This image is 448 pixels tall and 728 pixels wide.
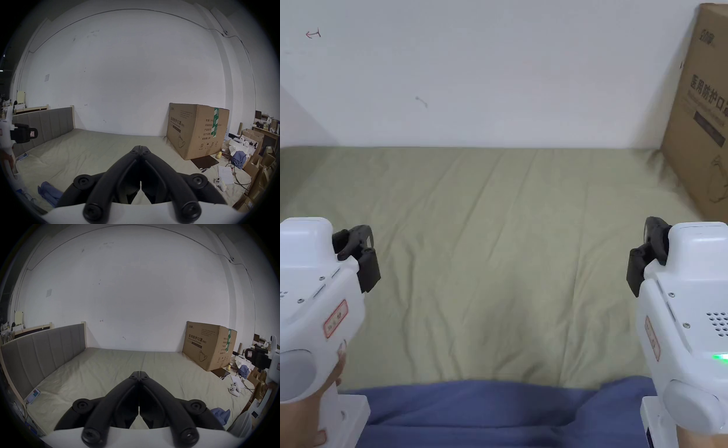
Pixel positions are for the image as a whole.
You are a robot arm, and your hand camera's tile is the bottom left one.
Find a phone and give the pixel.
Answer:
(33, 396)

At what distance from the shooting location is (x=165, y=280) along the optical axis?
99.1 cm

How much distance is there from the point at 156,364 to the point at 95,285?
4.276ft

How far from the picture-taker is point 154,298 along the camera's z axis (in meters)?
1.048

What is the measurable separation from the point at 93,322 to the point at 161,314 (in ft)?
3.212

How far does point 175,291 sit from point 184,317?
41.1 cm

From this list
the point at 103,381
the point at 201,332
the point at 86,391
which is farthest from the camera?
the point at 201,332

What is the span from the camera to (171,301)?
1.069 metres

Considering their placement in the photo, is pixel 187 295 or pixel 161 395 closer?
pixel 161 395

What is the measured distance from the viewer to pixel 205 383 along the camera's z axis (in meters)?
0.475

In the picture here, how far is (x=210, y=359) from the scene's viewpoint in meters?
0.642

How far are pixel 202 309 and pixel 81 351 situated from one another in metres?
1.993

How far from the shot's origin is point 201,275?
37.88 inches

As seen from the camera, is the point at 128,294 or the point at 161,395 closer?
the point at 161,395

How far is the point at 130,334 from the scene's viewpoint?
3.718ft

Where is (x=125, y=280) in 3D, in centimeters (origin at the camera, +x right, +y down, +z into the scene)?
(-20.2, -76.5, 96.5)

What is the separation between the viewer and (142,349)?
119.4 cm

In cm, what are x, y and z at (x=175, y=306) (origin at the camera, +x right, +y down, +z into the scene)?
(50.9, -42.4, 109.0)
